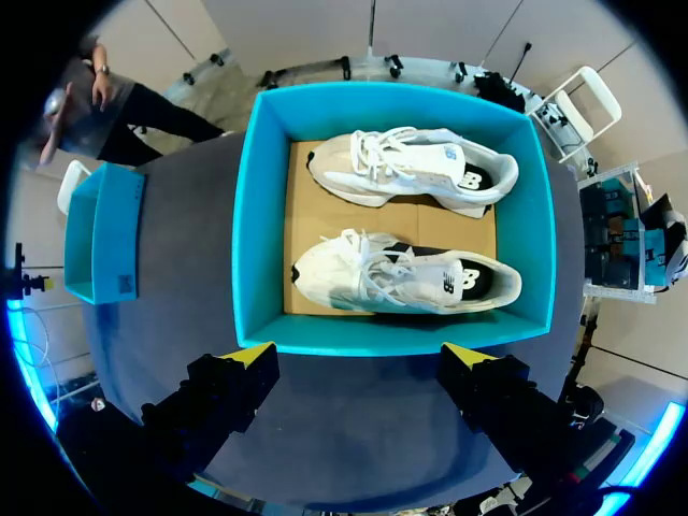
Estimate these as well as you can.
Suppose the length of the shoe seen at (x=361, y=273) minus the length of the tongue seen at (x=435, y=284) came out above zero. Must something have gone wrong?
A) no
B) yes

A) no

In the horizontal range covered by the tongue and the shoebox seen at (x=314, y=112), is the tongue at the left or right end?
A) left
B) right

B) right

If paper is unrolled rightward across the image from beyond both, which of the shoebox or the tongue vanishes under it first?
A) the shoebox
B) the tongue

A) the shoebox

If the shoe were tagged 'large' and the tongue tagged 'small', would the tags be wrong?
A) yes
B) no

B) no

